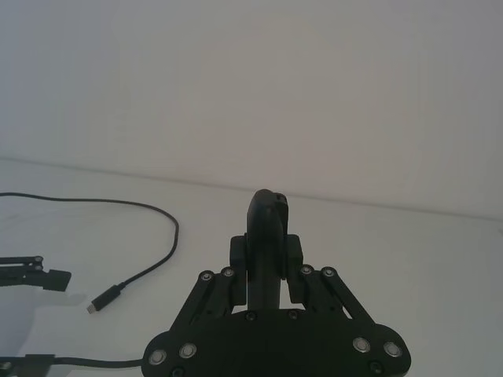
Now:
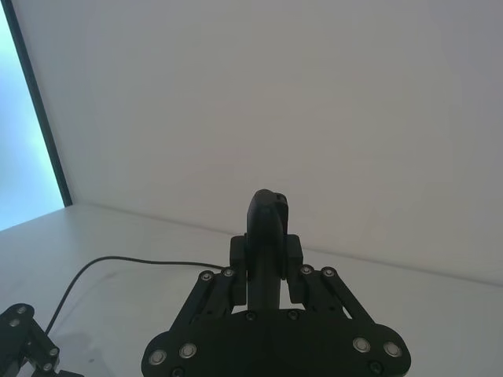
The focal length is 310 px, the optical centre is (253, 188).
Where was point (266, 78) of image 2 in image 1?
[177, 17]
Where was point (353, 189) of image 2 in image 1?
[257, 128]
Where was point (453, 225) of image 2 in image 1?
[335, 158]
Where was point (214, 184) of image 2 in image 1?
[126, 125]
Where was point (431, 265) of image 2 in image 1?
[318, 192]
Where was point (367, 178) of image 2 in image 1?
[269, 118]
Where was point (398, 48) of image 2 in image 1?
[295, 0]
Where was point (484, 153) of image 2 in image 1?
[357, 97]
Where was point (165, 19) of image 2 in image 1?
out of view
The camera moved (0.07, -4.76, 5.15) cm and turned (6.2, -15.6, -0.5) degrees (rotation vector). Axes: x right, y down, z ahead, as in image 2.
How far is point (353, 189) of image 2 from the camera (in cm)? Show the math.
In image 1: (257, 128)
Lens distortion: small
Corrected for the turn = (257, 128) rotated by (-6.2, 15.6, 0.5) degrees = (344, 161)
Disparity in y = 161 - 189 = -28 px
Pixels from centre = 161 - 188 = -27 px
Depth = (focal length * move down - pixels from centre * move ahead) / disparity = (310 * (-4.76) - (-27) * 5.15) / (-28) = (-1475.6 - (-139.05)) / (-28) = -1336.55 / (-28) = 47.7 cm
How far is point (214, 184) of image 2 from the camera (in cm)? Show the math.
In image 1: (126, 125)
Lens distortion: small
Corrected for the turn = (126, 125) rotated by (-6.2, 15.6, 0.5) degrees = (218, 162)
Disparity in y = 162 - 184 = -22 px
Pixels from centre = 162 - 188 = -26 px
Depth = (focal length * move down - pixels from centre * move ahead) / disparity = (310 * (-4.76) - (-26) * 5.15) / (-22) = (-1475.6 - (-133.9)) / (-22) = -1341.7 / (-22) = 61.0 cm
